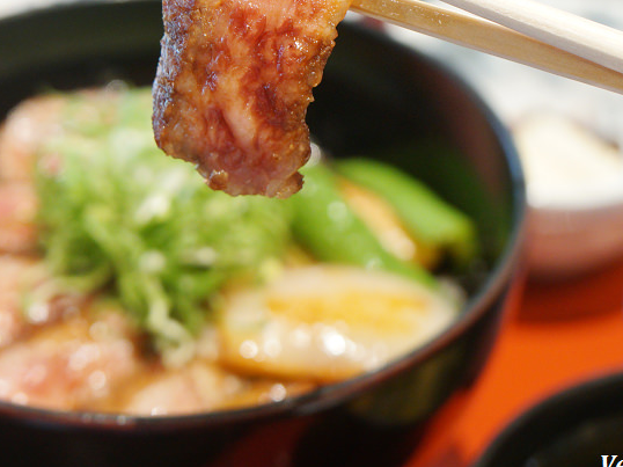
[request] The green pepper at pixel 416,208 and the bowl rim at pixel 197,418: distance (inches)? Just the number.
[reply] 4.2
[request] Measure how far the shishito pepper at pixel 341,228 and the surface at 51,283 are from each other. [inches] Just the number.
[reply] 2.7
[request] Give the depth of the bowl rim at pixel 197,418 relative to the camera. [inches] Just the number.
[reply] 9.3
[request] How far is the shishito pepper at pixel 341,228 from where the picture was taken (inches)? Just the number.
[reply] 12.5
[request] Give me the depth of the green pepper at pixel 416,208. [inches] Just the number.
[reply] 12.8
